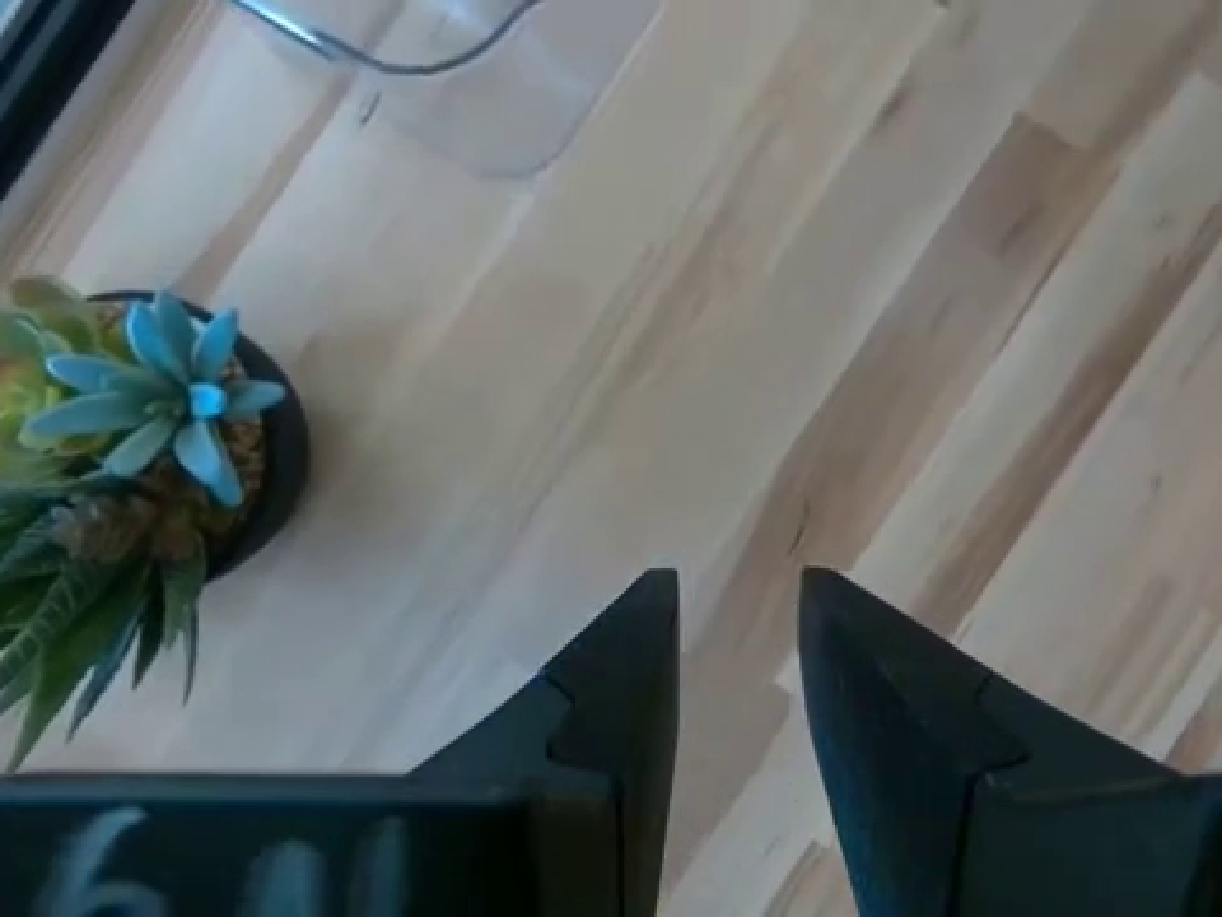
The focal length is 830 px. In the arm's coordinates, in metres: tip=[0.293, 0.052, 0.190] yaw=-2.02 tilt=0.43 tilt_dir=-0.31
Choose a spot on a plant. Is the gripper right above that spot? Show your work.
Plant: at (133, 459)
Going straight down, the gripper lands at: (736, 558)
Error right in the image ≈ -0.164 m
Error up in the image ≈ 0.029 m
Image right, in the arm's axes = (cos(yaw), sin(yaw)) = (cos(-2.02), sin(-2.02)) = (-0.434, -0.901)
Image up, in the arm's axes = (-sin(yaw), cos(yaw)) = (0.901, -0.434)
Move = error right × image right + error up × image up = -0.164 × (-0.434, -0.901) + 0.029 × (0.901, -0.434) = (0.097, 0.135) m
Goal = tip + move = (0.293, 0.052) + (0.097, 0.135) = (0.390, 0.187) m
Length of the move = √(0.097² + 0.135²) = 0.166 m
Lined up (within 0.02 m)? 0.166 ≥ 0.02, so no
